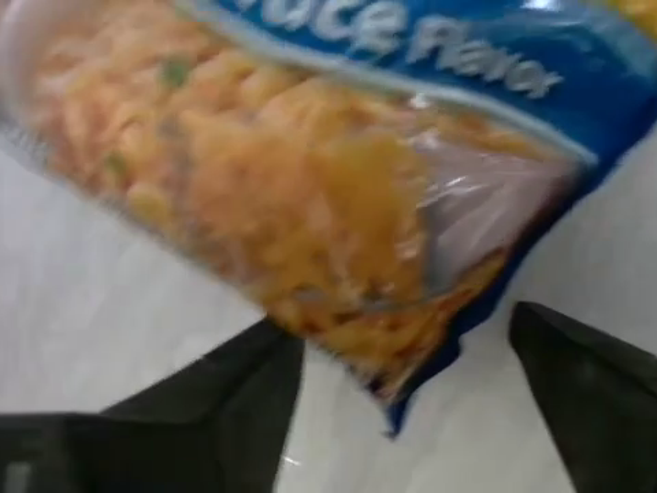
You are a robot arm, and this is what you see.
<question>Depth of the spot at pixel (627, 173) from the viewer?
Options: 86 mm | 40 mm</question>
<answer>86 mm</answer>
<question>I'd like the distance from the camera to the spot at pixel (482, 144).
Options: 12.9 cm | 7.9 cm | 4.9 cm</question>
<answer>7.9 cm</answer>
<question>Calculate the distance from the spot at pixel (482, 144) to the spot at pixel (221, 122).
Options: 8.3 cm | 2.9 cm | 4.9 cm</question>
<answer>4.9 cm</answer>
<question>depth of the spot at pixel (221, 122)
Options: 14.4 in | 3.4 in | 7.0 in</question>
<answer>3.4 in</answer>
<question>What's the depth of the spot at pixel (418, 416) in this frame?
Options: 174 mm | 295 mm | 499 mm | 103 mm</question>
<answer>103 mm</answer>
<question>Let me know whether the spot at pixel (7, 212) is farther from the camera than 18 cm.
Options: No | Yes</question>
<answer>No</answer>
